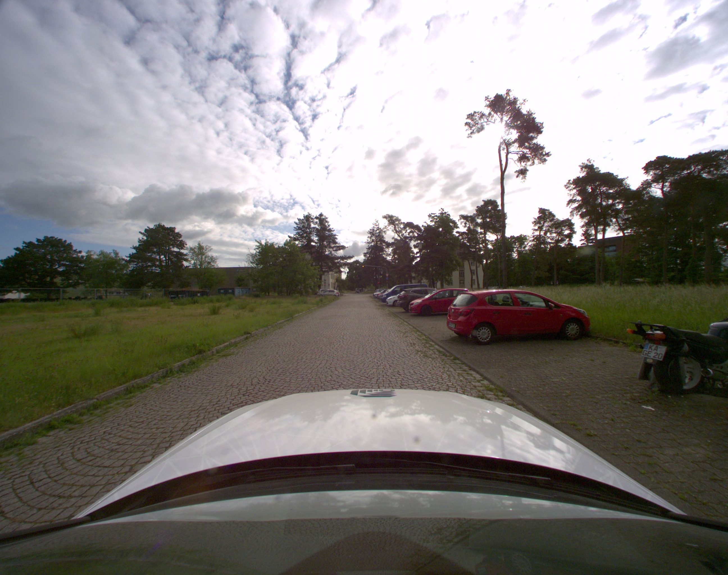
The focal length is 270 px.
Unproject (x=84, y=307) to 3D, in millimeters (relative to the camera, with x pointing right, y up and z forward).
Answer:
(-24336, -1787, 23293)

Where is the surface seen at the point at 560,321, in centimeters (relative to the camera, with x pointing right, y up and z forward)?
(526, -98, 750)

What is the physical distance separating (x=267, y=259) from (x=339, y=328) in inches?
1566

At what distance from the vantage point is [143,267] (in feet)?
207

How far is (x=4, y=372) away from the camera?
179 inches

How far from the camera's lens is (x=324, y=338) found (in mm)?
8351

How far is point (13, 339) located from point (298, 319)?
9908mm

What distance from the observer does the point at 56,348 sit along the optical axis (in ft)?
23.6

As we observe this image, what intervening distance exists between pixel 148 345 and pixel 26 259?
9389 centimetres

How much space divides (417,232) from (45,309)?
48484mm

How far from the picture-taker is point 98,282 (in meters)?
68.5

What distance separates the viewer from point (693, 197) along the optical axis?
35427 mm

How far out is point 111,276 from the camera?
6861 cm

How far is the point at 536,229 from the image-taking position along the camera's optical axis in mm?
73277

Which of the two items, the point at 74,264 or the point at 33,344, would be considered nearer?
the point at 33,344

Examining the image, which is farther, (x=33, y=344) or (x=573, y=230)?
(x=573, y=230)

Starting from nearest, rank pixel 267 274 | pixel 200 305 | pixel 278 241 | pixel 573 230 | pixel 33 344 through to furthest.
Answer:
1. pixel 33 344
2. pixel 200 305
3. pixel 267 274
4. pixel 278 241
5. pixel 573 230

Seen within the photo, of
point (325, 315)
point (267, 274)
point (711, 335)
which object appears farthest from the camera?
point (267, 274)

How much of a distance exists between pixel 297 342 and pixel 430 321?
6.78m

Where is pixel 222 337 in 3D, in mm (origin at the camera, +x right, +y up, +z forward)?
(-4536, -1558, 8419)

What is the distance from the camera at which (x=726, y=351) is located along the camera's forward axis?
363cm

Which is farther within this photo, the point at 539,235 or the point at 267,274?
the point at 539,235

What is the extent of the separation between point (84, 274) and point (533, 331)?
97.2m
